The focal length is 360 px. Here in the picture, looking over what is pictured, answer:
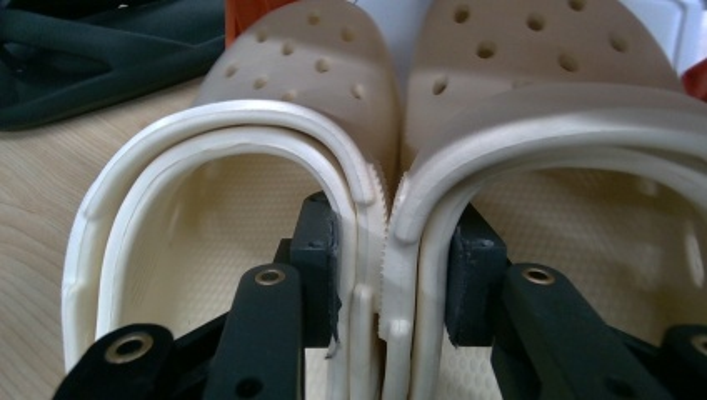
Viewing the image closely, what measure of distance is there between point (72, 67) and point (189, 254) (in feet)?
0.762

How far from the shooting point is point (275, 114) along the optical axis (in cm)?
8.6

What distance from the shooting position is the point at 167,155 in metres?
0.098

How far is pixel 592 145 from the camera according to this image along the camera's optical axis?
0.068m

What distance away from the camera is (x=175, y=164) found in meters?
0.100

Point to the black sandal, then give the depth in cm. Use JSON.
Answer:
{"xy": [92, 50], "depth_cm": 26.2}

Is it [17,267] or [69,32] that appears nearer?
[17,267]

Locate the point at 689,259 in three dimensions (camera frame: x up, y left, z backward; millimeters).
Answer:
(-15, -86, -92)

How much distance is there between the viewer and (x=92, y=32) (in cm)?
26.0

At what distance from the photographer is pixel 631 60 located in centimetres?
10.2

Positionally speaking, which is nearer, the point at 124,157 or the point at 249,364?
the point at 249,364

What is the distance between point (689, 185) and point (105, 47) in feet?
1.078

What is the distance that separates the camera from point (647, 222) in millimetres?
101

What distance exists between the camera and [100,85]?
27.1 centimetres

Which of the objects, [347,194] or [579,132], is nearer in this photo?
[579,132]

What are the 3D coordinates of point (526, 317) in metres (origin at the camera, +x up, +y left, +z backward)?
(-0.020, -0.030, -0.062)

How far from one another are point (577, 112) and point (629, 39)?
0.068 metres
